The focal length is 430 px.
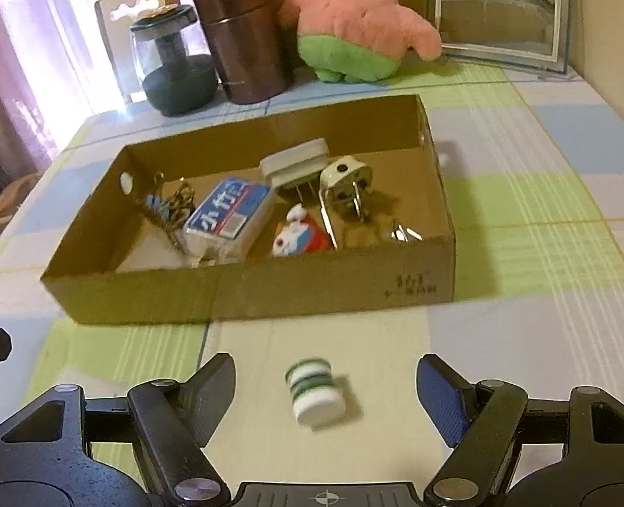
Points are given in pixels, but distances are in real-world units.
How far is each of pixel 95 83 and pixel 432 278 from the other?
5.720 feet

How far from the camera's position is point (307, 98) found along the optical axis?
23.71 inches

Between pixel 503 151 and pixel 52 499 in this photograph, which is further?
pixel 503 151

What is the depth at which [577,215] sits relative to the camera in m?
0.34

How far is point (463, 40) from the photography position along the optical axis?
582 mm

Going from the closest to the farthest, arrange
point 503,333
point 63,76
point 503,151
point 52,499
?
point 52,499 < point 503,333 < point 503,151 < point 63,76

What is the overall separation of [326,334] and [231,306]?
2.94 inches

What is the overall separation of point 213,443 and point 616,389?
10.72 inches

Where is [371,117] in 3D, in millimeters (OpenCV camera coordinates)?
(61, -142, 440)

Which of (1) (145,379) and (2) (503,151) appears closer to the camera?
(1) (145,379)

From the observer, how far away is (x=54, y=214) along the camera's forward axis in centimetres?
53.2

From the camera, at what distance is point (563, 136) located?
16.81 inches

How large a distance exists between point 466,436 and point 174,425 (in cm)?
5.4

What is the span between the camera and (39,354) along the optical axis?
14.17 inches

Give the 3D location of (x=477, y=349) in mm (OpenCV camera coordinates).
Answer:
(113, 65, 280)

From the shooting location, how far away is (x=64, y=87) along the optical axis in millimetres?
1579

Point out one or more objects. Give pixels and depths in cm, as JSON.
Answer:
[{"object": "white plug", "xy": [345, 180], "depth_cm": 37.1}]

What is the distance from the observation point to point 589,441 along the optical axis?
6.1 cm
